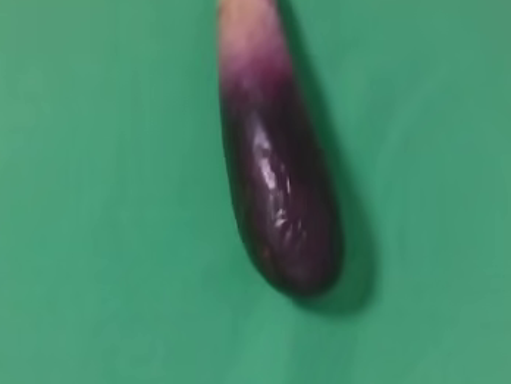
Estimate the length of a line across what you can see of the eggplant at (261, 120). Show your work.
Actual size ≈ 3.6 cm
Endpoints: (222, 131), (306, 109)
Size in the image = sqrt((306 - 222)^2 + (131 - 109)^2) = 87 px
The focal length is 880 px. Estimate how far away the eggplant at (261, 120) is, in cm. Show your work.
Depth = focal length * actual size / size in the image = 880 * 3.6 / 87 = 36.4 cm
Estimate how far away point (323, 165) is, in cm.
36.3
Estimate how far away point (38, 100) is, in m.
0.40
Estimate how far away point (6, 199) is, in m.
0.39
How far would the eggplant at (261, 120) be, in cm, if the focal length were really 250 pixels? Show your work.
Depth = focal length * actual size / size in the image = 250 * 3.6 / 87 = 10.3 cm
